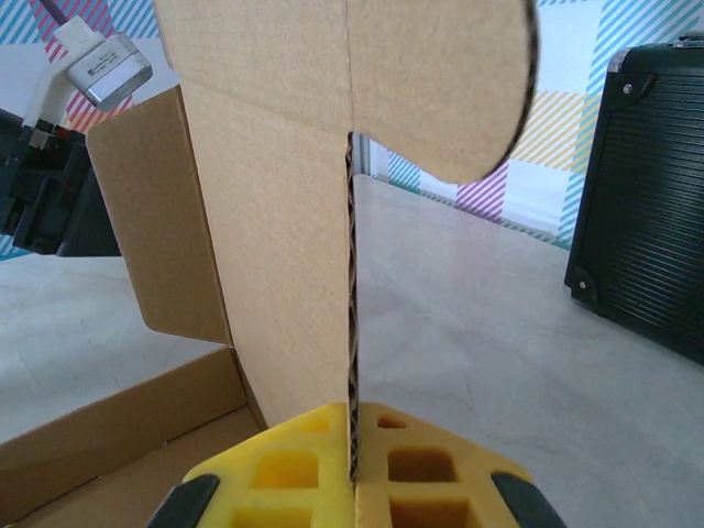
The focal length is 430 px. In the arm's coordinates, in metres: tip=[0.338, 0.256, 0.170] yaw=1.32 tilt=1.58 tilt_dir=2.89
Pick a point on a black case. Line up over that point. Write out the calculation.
Black case: at (636, 255)
Going straight down, the gripper lands at: (353, 428)
Offset right in the picture ≈ 0.216 m
Offset up in the picture ≈ 0.230 m
Picture right, in the arm's axes = (cos(yaw), sin(yaw)) = (cos(1.32), sin(1.32)) = (0.248, 0.969)
Picture up, in the arm's axes = (-sin(yaw), cos(yaw)) = (-0.969, 0.248)
Move = offset right × picture right + offset up × picture up = 0.216 × (0.248, 0.969) + 0.230 × (-0.969, 0.248) = (-0.169, 0.266) m
Goal = tip + move = (0.338, 0.256) + (-0.169, 0.266) = (0.169, 0.522) m
Length of the move = √((-0.169)² + 0.266²) = 0.315 m
Lined up already (within 0.02 m)? 0.315 ≥ 0.02, so no
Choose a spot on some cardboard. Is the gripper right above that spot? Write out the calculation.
Cardboard: at (113, 431)
Going straight down, the gripper lands at: (353, 428)
Offset right in the picture ≈ -0.140 m
Offset up in the picture ≈ 0.110 m
Picture right, in the arm's axes = (cos(yaw), sin(yaw)) = (cos(1.32), sin(1.32)) = (0.248, 0.969)
Picture up, in the arm's axes = (-sin(yaw), cos(yaw)) = (-0.969, 0.248)
Move = offset right × picture right + offset up × picture up = -0.140 × (0.248, 0.969) + 0.110 × (-0.969, 0.248) = (-0.141, -0.108) m
Goal = tip + move = (0.338, 0.256) + (-0.141, -0.108) = (0.197, 0.148) m
Length of the move = √((-0.141)² + (-0.108)²) = 0.178 m
Lined up (within 0.02 m)? 0.178 ≥ 0.02, so no
